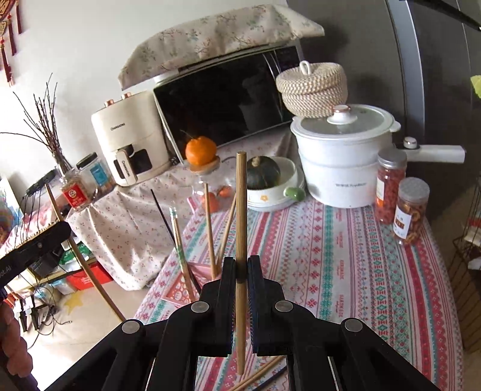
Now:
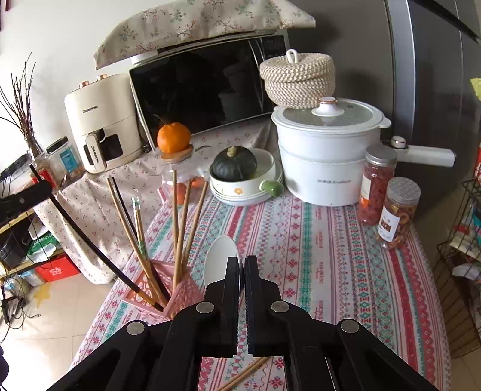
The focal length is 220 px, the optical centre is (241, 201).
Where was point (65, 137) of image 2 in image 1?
[94, 153]
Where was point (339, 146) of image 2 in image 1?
[354, 152]
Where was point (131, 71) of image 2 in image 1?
[154, 89]
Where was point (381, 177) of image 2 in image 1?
[394, 178]
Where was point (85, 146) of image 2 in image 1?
[115, 161]
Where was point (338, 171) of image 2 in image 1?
[354, 175]
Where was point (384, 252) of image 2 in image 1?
[399, 248]
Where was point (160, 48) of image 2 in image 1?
[180, 67]
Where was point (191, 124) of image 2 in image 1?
[215, 136]
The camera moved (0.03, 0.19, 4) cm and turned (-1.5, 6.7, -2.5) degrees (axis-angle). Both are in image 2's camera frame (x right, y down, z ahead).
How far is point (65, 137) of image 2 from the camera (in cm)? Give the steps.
Match in image 1: (94, 153)
Lens distortion: too large to triangulate
Depth by eye ≈ 55.7 cm
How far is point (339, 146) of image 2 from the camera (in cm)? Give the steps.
Match in image 1: (354, 152)
Lens distortion: too large to triangulate
Depth by eye ≈ 34.1 cm
